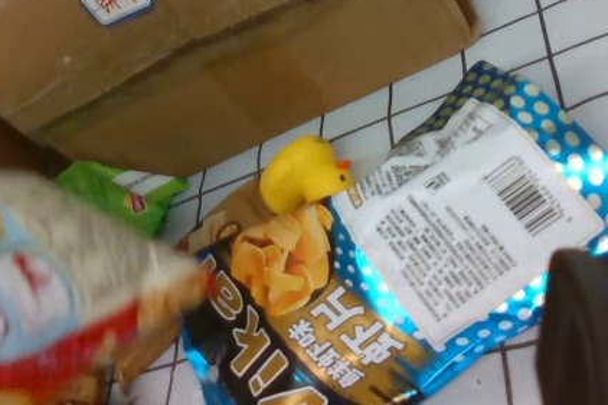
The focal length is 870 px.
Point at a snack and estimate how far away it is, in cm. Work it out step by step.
Position in the image: (440, 245)
Edges: (355, 187), (469, 363)
Size in pixels = √((469 - 355)² + (363 - 187)²) = 210 px
Actual size ≈ 9.1 cm
Distance = focal length × actual size / size in pixels = 870 × 9.1 / 210 = 37.7 cm
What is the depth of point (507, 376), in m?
0.38
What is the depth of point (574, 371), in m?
0.10
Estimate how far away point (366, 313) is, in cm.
39.7
